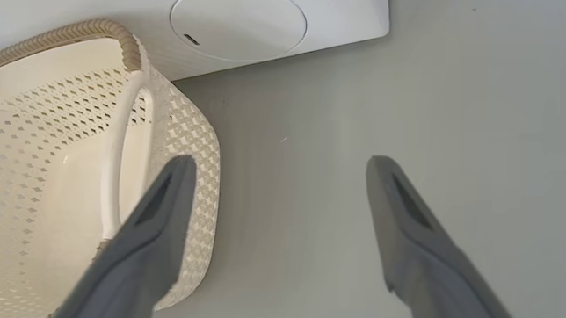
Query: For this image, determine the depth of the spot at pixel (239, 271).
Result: 34.9 cm
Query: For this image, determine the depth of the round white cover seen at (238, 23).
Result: 31.2 cm
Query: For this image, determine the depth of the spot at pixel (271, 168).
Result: 36.5 cm
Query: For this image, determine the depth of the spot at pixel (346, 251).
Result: 31.9 cm
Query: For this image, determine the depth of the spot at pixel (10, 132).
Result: 42.3 cm
